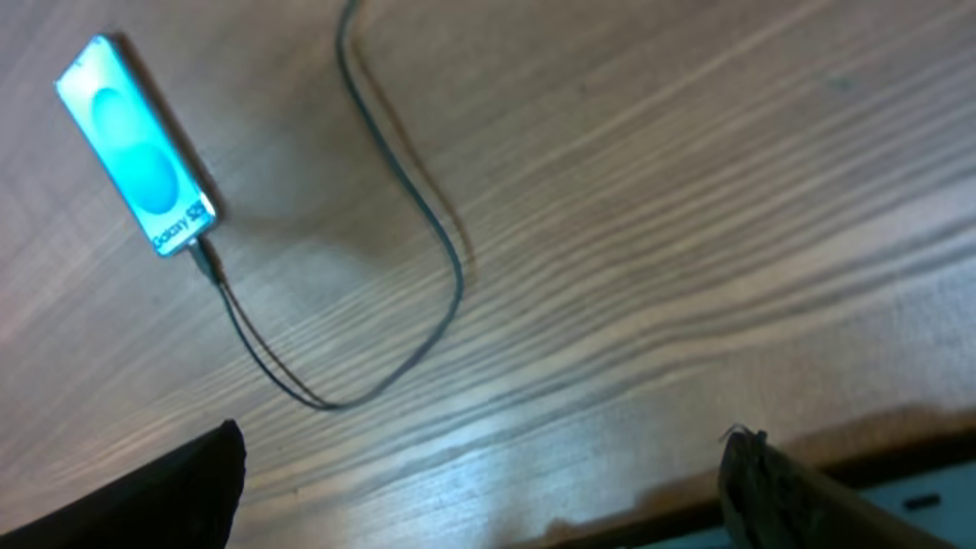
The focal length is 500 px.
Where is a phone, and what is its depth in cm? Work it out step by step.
Pixel: (116, 116)
Endpoints: (79, 55), (193, 237)
Size in pixels = √((193 − 79)² + (237 − 55)²) = 215 px
Real size ≈ 14.6 cm
Depth = focal length × real size ÷ size in pixels = 500 × 14.6 ÷ 215 = 34.0 cm
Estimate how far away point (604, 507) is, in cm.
32.3
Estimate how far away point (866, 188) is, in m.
0.237
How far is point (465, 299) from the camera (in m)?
0.313
